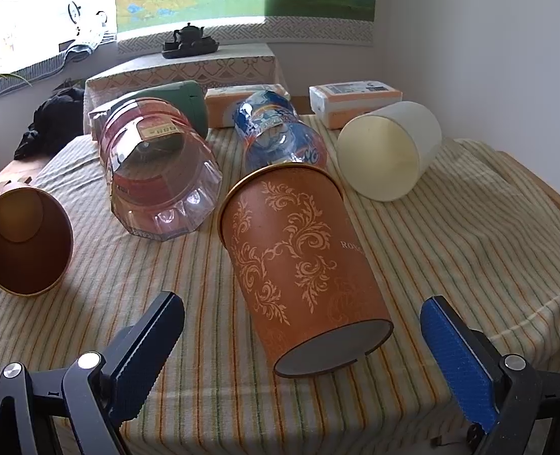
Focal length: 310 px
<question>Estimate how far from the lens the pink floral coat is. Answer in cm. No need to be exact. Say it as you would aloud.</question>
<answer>No pink floral coat in this image</answer>
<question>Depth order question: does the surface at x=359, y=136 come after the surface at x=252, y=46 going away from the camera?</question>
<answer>No</answer>
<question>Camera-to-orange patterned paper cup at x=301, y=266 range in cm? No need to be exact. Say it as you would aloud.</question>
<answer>Twelve centimetres</answer>
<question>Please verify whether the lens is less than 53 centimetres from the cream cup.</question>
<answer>Yes</answer>
